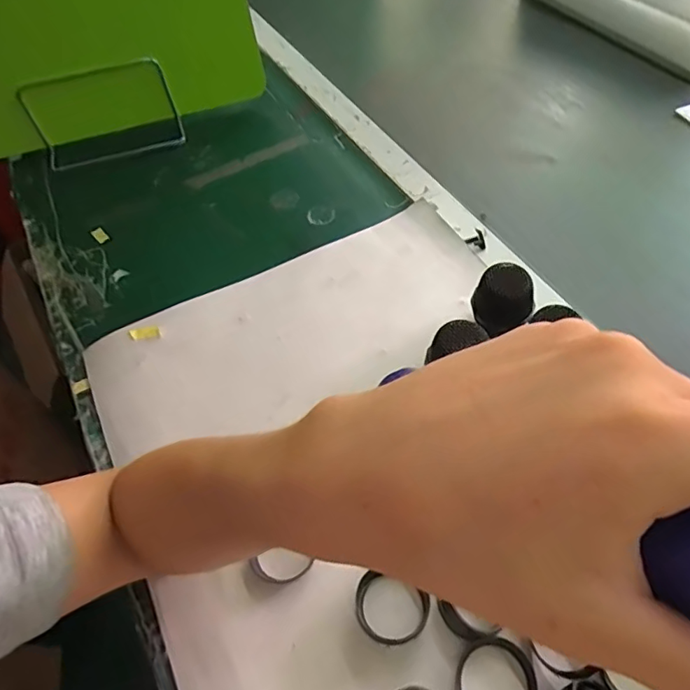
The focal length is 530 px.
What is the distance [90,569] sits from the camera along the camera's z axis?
0.963 feet

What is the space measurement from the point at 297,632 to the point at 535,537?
0.861ft

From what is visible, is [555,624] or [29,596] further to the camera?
[29,596]

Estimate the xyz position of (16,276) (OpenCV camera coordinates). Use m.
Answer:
(-0.767, -0.168, 1.316)

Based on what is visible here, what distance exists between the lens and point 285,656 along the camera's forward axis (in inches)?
12.87

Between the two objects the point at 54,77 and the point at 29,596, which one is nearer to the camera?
the point at 29,596

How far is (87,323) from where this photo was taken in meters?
0.50

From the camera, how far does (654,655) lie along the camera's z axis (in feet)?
0.37

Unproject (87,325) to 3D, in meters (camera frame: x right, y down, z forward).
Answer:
(-0.227, -0.020, 0.497)

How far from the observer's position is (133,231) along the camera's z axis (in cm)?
56.4

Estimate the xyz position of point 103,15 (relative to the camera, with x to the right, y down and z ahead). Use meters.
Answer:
(-0.219, -0.304, 0.491)

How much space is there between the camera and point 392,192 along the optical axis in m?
0.55

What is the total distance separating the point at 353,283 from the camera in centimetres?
48.2

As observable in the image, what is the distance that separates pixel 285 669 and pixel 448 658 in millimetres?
95

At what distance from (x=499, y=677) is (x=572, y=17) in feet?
2.95

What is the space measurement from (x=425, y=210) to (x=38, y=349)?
118.3 centimetres

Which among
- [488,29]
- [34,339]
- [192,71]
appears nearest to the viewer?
[192,71]

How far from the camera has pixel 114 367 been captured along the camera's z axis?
17.87 inches

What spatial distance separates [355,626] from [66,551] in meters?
0.17

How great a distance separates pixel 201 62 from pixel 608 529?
29.52 inches

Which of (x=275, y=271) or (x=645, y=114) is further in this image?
(x=645, y=114)

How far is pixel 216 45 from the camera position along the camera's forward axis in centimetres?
66.5

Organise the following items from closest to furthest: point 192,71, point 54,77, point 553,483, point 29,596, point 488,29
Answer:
point 553,483, point 29,596, point 54,77, point 192,71, point 488,29
